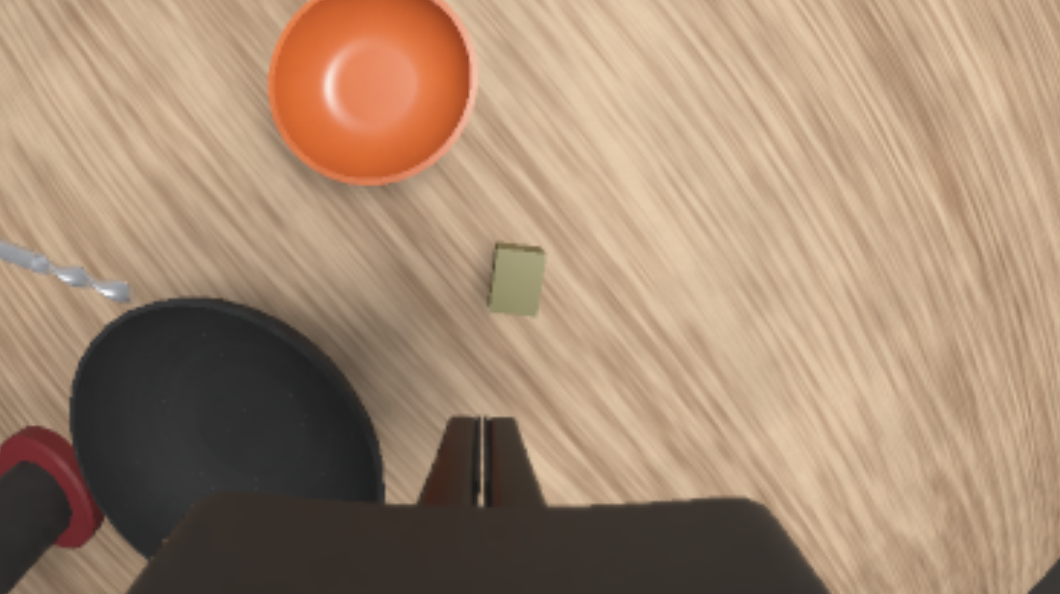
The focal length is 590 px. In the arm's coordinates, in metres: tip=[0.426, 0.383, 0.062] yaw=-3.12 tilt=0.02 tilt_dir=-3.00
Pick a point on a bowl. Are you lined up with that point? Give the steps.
Bowl: pixel (372, 79)
Where the gripper would land: (476, 287)
Offset right in the picture ≈ -0.052 m
Offset up in the picture ≈ 0.102 m
Picture right, in the arm's axes = (cos(yaw), sin(yaw)) = (cos(-3.12), sin(-3.12)) = (-1.000, -0.022)
Picture up, in the arm's axes = (-sin(yaw), cos(yaw)) = (0.022, -1.000)
Move = offset right × picture right + offset up × picture up = -0.052 × (-1.000, -0.022) + 0.102 × (0.022, -1.000) = (0.054, -0.101) m
Target = tip + move = (0.426, 0.383) + (0.054, -0.101) = (0.480, 0.282) m
Length of the move = √(0.054² + (-0.101)²) = 0.115 m
Lined up (within 0.02 m)? 0.115 ≥ 0.02, so no
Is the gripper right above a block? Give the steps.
Block: pixel (516, 279)
Where the gripper would land: (476, 287)
Offset right in the picture ≈ 0.018 m
Offset up in the picture ≈ 0.009 m
Picture right, in the arm's axes = (cos(yaw), sin(yaw)) = (cos(-3.12), sin(-3.12)) = (-1.000, -0.022)
Picture up, in the arm's axes = (-sin(yaw), cos(yaw)) = (0.022, -1.000)
Move = offset right × picture right + offset up × picture up = 0.018 × (-1.000, -0.022) + 0.009 × (0.022, -1.000) = (-0.018, -0.009) m
Target = tip + move = (0.426, 0.383) + (-0.018, -0.009) = (0.408, 0.374) m
Length of the move = √((-0.018)² + (-0.009)²) = 0.02012 m
Lined up (within 0.02 m)? 0.02012 ≥ 0.02, so no
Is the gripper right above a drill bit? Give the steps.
Drill bit: pixel (47, 268)
Where the gripper would land: (476, 287)
Offset right in the picture ≈ -0.251 m
Offset up in the picture ≈ 0.010 m
Picture right, in the arm's axes = (cos(yaw), sin(yaw)) = (cos(-3.12), sin(-3.12)) = (-1.000, -0.022)
Picture up, in the arm's axes = (-sin(yaw), cos(yaw)) = (0.022, -1.000)
Move = offset right × picture right + offset up × picture up = -0.251 × (-1.000, -0.022) + 0.010 × (0.022, -1.000) = (0.251, -0.004) m
Target = tip + move = (0.426, 0.383) + (0.251, -0.004) = (0.677, 0.379) m
Length of the move = √(0.251² + (-0.004)²) = 0.251 m
Lined up (within 0.02 m)? 0.251 ≥ 0.02, so no
